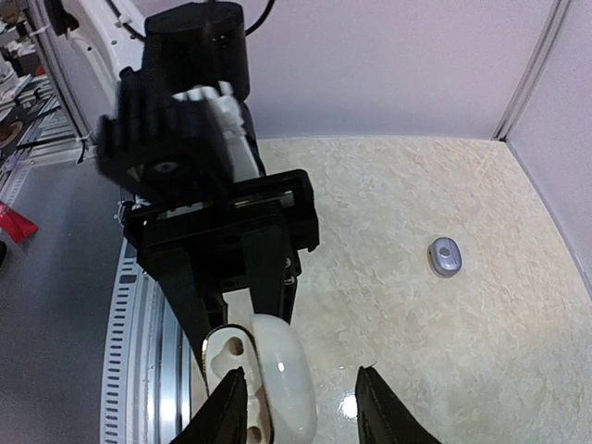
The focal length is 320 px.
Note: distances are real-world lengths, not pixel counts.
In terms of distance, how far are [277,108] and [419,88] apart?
0.31 meters

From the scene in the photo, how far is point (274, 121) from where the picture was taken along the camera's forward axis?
2.119ft

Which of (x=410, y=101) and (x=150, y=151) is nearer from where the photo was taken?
(x=150, y=151)

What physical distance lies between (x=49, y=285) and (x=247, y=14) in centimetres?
56.1

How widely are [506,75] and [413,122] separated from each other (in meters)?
0.27

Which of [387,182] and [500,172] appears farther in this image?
[500,172]

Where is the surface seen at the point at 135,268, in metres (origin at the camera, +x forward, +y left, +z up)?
(0.433, 0.245, -0.073)

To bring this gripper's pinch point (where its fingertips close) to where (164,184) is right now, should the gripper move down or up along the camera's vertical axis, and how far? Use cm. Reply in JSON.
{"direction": "up", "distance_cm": 6.5}

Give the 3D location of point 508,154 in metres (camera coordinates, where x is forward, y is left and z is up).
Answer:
(0.634, -0.510, 0.159)

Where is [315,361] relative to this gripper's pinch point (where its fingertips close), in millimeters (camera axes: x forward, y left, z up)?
(276, -22, -124)

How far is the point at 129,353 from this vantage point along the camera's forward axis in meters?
0.36

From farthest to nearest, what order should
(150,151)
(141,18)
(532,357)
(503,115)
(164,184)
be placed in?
(503,115), (532,357), (141,18), (164,184), (150,151)

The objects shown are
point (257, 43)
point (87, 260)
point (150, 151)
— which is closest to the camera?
point (150, 151)

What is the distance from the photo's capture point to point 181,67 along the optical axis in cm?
15.3

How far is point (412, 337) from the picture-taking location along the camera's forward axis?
0.39m

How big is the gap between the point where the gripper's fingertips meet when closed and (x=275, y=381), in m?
0.009

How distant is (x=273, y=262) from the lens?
0.13 metres

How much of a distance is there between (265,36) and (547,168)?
66.7 cm

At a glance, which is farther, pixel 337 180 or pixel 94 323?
pixel 337 180

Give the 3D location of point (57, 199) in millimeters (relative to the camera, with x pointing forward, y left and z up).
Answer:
(507, 480, 43)

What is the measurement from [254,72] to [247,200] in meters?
0.48

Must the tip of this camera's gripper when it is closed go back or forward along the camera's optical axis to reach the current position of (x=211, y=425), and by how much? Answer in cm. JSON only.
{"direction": "back", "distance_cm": 3.2}

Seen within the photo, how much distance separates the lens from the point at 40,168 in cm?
55.9

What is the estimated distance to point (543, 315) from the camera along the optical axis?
1.308ft

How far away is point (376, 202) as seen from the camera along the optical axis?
52.7cm

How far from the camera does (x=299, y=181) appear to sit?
156 mm

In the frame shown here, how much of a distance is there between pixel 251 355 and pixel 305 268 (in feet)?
1.12
